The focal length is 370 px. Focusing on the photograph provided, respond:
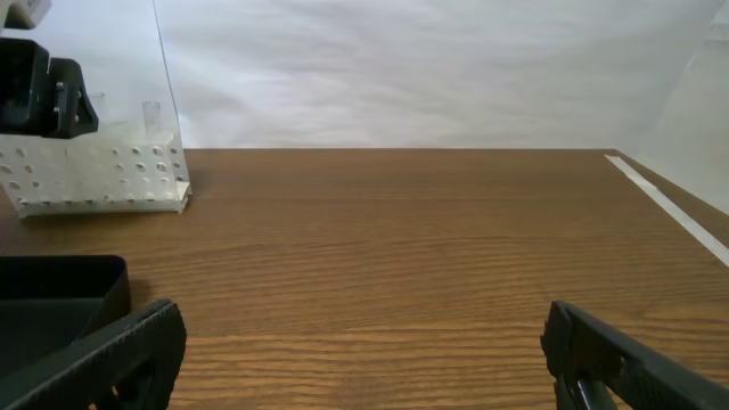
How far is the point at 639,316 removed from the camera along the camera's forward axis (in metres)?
0.343

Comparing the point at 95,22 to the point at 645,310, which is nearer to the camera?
the point at 645,310

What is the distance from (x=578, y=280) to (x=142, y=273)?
43.4 cm

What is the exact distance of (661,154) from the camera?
715 mm

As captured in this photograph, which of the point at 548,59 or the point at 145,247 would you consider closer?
the point at 145,247

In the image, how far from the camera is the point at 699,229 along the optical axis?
0.479m

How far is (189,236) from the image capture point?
0.409m

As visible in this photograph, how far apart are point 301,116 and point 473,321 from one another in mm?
417

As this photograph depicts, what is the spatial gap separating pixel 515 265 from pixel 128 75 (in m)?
0.581

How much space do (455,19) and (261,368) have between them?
20.61 inches

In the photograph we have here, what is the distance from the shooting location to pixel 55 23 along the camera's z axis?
491 mm

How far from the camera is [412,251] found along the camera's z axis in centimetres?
40.9

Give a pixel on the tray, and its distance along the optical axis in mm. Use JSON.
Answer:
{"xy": [57, 285], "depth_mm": 312}

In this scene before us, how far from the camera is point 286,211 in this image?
0.463 m

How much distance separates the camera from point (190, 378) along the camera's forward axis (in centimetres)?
26.7

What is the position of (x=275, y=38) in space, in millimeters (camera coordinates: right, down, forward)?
(-129, -245, 531)

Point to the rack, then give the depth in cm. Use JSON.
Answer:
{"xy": [97, 177], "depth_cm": 41.5}

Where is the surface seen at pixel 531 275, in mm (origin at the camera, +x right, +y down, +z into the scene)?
(172, 68, 384)
